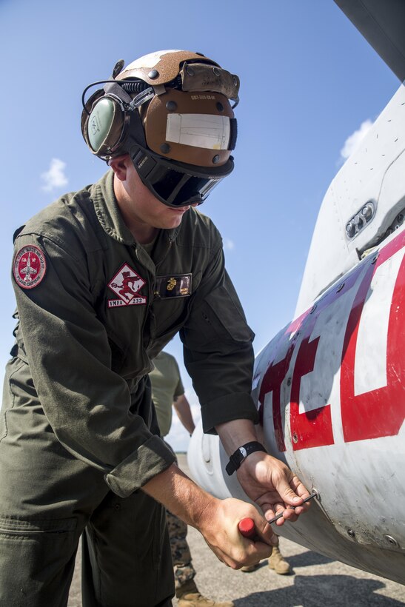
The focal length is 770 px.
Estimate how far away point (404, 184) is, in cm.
146.2
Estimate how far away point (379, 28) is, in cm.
159.6
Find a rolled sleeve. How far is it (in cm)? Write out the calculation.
Position in the image: (140, 467)
Edge pixels: (110, 488), (166, 447)
Span in the image = √((166 - 110)² + (488 - 447)²) = 69 px
True span ≈ 11.5 cm
Depth = focal length × true span / span in the image = 770 × 11.5 / 69 = 128.3 cm
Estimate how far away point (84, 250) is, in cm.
142.0
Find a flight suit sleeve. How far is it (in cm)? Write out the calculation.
Position in the image: (81, 372)
Edge pixels: (24, 235), (130, 492)
Span in the image = √((130 - 24)² + (492 - 235)²) = 278 px
True span ≈ 47.2 cm
Depth = focal length × true span / span in the image = 770 × 47.2 / 278 = 130.7 cm
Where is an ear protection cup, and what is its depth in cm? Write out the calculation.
Position in the image: (104, 123)
Edge pixels: (102, 157), (104, 91)
Span in the image = √((104 - 102)² + (157 - 91)²) = 66 px
True span ≈ 12.1 cm
Depth = focal length × true span / span in the image = 770 × 12.1 / 66 = 141.2 cm
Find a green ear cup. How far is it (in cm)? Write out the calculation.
Position in the image: (101, 123)
Edge pixels: (95, 152), (107, 98)
Span in the image = √((107 - 95)² + (152 - 98)²) = 55 px
True span ≈ 10.4 cm
Depth = focal length × true span / span in the image = 770 × 10.4 / 55 = 145.6 cm
